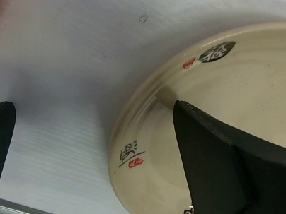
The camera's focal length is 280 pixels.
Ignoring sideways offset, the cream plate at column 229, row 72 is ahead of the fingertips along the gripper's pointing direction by 1.1 cm.
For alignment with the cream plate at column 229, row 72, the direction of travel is right.
